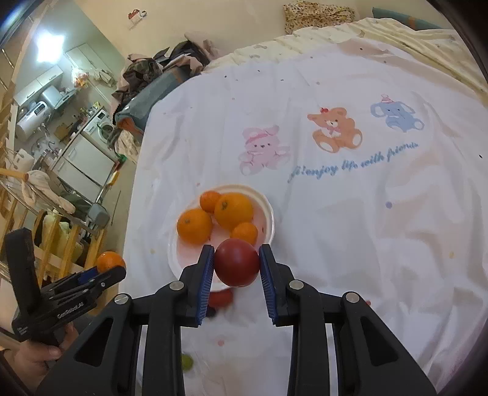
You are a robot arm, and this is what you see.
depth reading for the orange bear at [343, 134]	30.6 cm
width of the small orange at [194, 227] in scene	6.1 cm
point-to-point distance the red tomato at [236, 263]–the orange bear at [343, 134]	33.3 cm
